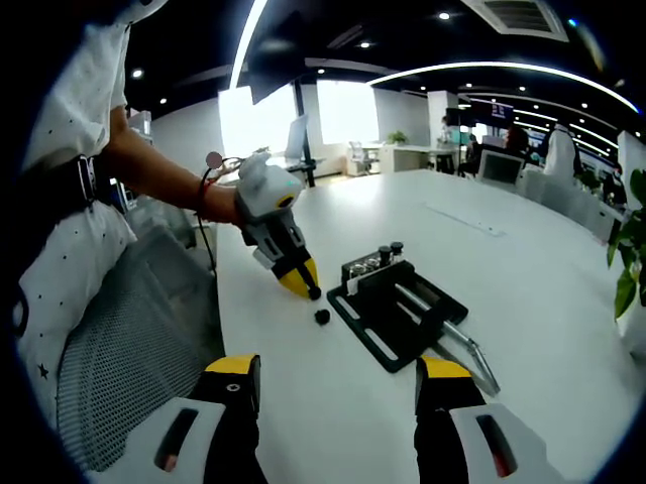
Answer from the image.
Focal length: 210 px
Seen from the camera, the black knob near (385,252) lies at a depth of 10.9 inches.
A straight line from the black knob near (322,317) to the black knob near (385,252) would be 4.6 inches long.
